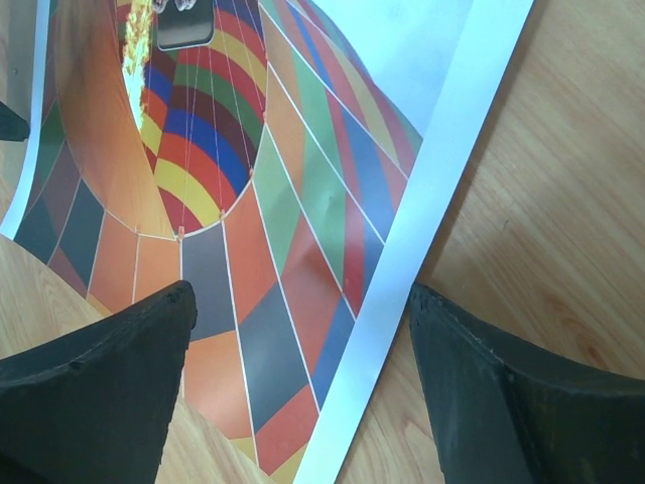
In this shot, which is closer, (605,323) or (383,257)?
(605,323)

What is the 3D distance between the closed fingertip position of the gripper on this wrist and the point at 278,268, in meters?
0.035

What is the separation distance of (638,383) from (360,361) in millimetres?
104

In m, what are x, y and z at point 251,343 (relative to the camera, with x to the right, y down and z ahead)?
(-0.032, 0.046, 0.195)

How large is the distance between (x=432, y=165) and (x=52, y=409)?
11.8 centimetres

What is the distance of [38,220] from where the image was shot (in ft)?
1.018

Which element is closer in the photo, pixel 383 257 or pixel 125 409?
pixel 125 409

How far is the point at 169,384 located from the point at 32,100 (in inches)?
10.83

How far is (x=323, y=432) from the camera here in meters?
0.178

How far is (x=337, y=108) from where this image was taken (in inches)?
6.23

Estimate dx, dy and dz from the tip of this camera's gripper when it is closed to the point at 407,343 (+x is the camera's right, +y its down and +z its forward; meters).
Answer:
(0.037, 0.019, 0.004)

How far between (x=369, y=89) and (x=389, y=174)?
0.102ft

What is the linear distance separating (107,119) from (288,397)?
0.185m

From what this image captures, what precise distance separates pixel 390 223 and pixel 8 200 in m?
0.335

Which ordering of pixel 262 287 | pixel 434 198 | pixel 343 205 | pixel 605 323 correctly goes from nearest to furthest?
pixel 605 323 < pixel 434 198 < pixel 343 205 < pixel 262 287

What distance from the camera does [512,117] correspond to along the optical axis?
12.5cm

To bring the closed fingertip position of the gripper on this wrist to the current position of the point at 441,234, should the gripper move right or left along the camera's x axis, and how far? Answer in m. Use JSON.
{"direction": "right", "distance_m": 0.045}

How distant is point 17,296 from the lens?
350 millimetres

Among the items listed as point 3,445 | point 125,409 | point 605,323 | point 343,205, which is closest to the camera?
point 3,445

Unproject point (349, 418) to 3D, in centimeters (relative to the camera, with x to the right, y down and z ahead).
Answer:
(1.1, 6.9, 17.0)

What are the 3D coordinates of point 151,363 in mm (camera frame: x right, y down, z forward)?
(-43, 31, 110)

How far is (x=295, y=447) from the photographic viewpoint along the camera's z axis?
187 mm

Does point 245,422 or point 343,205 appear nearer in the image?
point 343,205

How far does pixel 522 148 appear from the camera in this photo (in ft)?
0.409

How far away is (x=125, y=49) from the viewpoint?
230 millimetres

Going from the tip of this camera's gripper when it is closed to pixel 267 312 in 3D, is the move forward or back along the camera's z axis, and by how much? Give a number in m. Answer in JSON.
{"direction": "forward", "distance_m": 0.038}

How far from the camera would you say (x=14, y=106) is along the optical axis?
31.5cm
